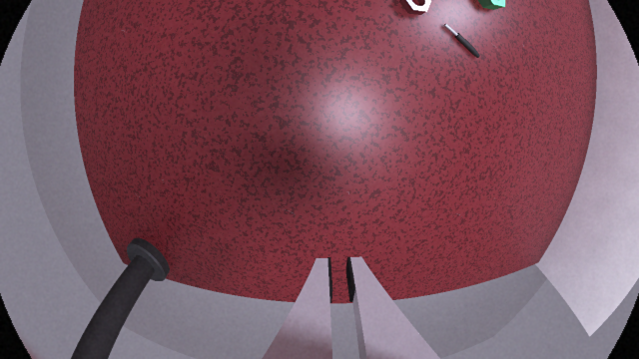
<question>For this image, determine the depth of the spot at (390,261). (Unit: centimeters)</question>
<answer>27.3 centimeters.</answer>
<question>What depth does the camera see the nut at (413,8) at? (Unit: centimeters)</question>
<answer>13.7 centimeters.</answer>
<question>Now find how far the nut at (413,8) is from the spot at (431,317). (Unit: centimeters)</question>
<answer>264.6 centimeters.</answer>
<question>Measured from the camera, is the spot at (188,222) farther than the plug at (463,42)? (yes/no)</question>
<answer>Yes.</answer>
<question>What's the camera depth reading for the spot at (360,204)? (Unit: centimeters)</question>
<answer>23.3 centimeters.</answer>
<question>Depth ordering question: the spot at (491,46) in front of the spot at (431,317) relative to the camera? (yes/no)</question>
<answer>Yes.</answer>
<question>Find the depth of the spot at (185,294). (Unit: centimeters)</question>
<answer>152.6 centimeters.</answer>
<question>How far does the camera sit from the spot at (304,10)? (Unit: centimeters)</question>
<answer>15.1 centimeters.</answer>
